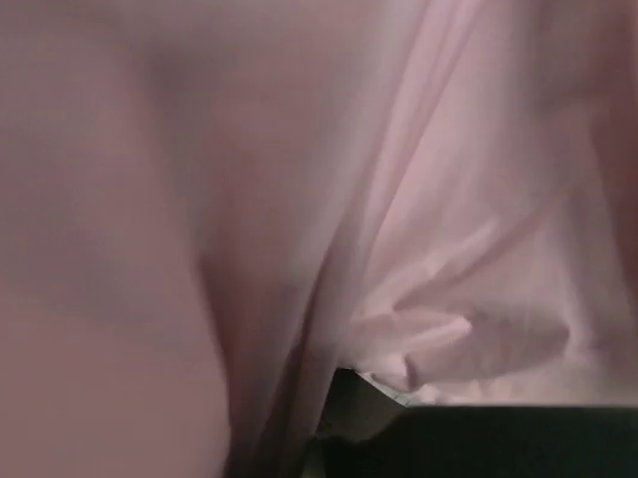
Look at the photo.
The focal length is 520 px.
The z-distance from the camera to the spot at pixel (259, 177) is 14.6 cm.
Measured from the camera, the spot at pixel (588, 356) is 17.7 cm away.
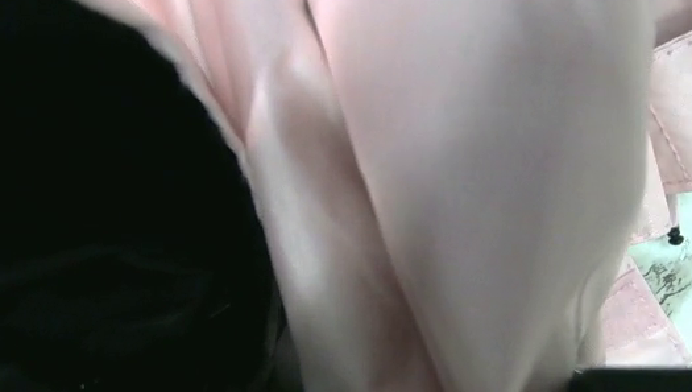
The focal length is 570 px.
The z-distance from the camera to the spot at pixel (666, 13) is 13.3 cm.
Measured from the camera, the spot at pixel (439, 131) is 9.1 cm away.
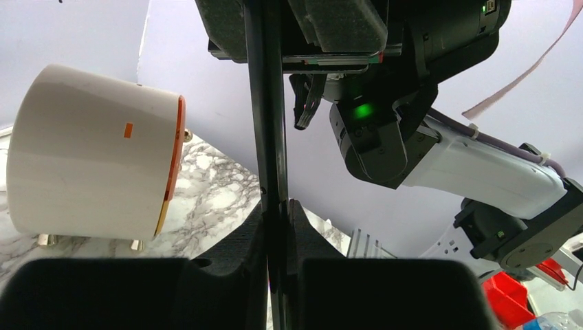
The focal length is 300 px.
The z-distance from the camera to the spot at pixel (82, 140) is 35.0 cm.
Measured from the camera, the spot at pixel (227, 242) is 9.1 cm away.
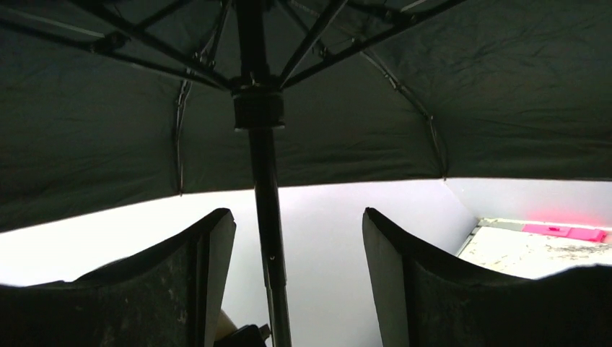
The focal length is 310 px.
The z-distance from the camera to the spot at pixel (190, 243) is 9.8 cm.
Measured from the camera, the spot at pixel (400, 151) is 42.2 cm away.
